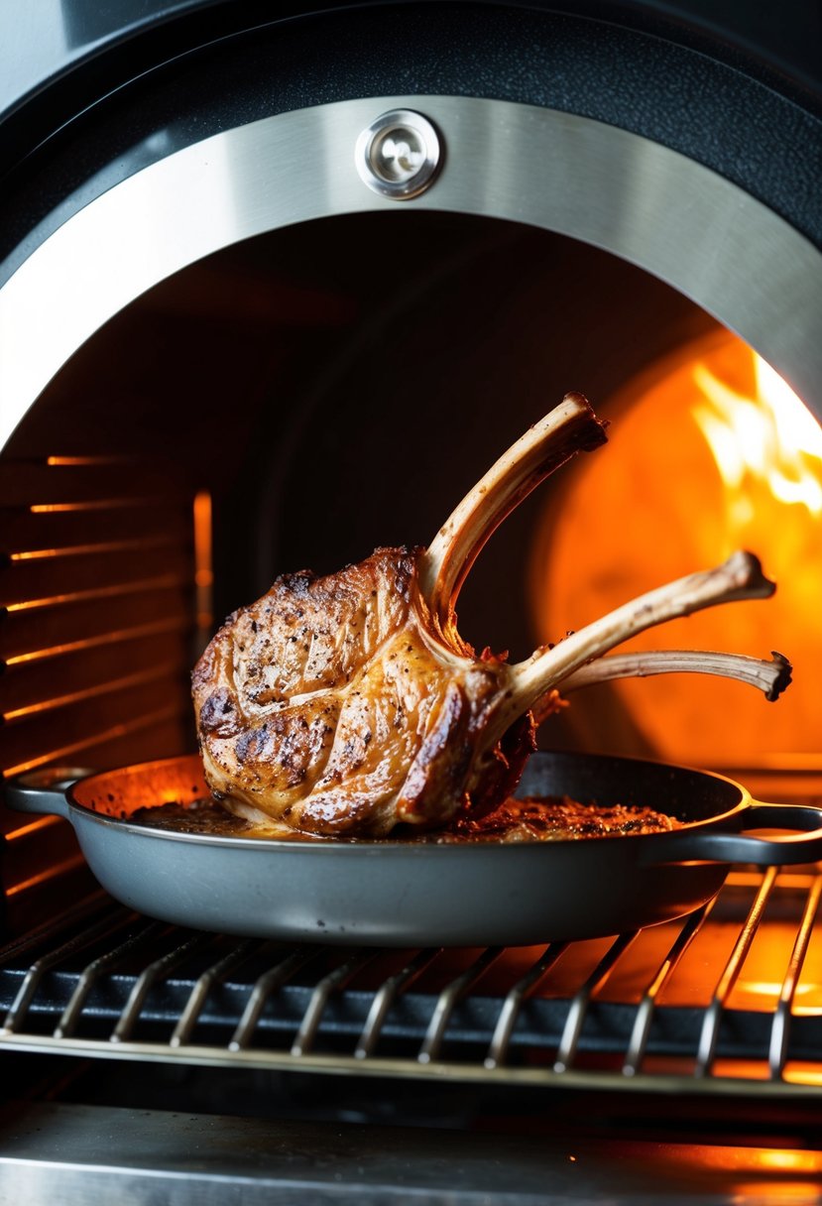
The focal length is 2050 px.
Could a parallel gripper set to 20cm close around the cooked meat? Return a boolean. True
Work out how long the cooked meat is. Measure in cm. Round it. Just the number. 22
Please tell me how long the exposed bone at pixel (x=630, y=626) is. Measure in cm. Round it. Just the number. 11
